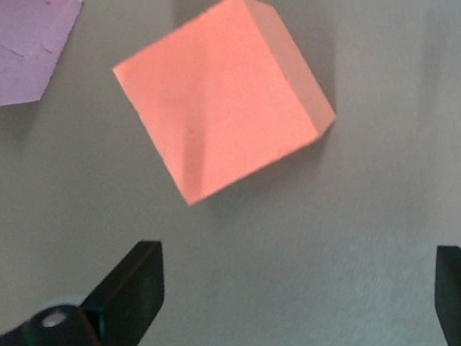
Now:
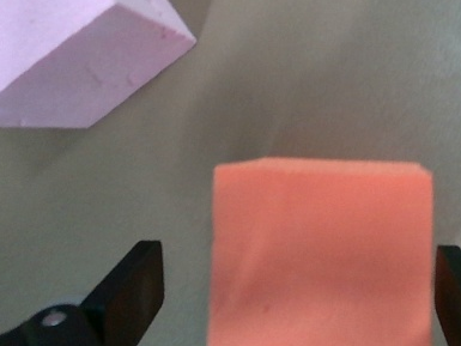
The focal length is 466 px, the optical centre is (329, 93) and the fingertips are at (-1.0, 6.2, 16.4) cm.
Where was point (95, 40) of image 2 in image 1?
out of view
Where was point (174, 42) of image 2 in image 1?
[61, 5]
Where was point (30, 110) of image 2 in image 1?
out of view
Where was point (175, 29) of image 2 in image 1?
out of view
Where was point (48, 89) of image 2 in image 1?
out of view
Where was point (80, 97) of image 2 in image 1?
[14, 73]
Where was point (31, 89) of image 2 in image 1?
out of view
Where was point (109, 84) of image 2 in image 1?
[31, 56]
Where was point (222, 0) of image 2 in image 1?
out of view
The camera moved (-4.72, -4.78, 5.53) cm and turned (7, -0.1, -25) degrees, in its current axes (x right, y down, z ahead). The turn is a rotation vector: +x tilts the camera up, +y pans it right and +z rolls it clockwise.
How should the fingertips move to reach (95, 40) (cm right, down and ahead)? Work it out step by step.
In image 1: out of view, so can't triangulate
Depth ≈ 14.4 cm
Right of the camera = (x - centre x) × depth / focal length = (95 - 329) × 14.4 / 466 = -7.2 cm
Down from the camera = (y - centre y) × depth / focal length = (40 - 93) × 14.4 / 466 = -1.6 cm
Offset = (right, down, depth) - fingertips = (-7.2, -1.6, 14.4) - (-1.0, 6.2, 16.4) = (-6.2, -7.8, -2.0) cm
Between the fingers? no
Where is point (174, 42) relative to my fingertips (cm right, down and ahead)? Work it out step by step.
In image 1: (61, 5)
Lens distortion: small
With the camera's turn undone = (61, 5) rotated by (-7, 0.1, 25) degrees = (118, -40)
Disparity in y = -40 - 42 = -82 px
Pixels from centre = -40 - 93 = -133 px
Depth = (focal length × move down - pixels from centre × move ahead) / disparity = (466 × (-4.78) - (-133) × 5.53) / (-82) = (-2227.48 - (-735.49)) / (-82) = -1491.99 / (-82) = 18.2 cm
Right of the camera = (x - centre x) × depth / focal length = (174 - 329) × 18.2 / 466 = -6.1 cm
Down from the camera = (y - centre y) × depth / focal length = (42 - 93) × 18.2 / 466 = -2.0 cm
Offset = (right, down, depth) - fingertips = (-6.1, -2.0, 18.2) - (-1.0, 6.2, 16.4) = (-5.1, -8.2, 1.8) cm
Between the fingers? no
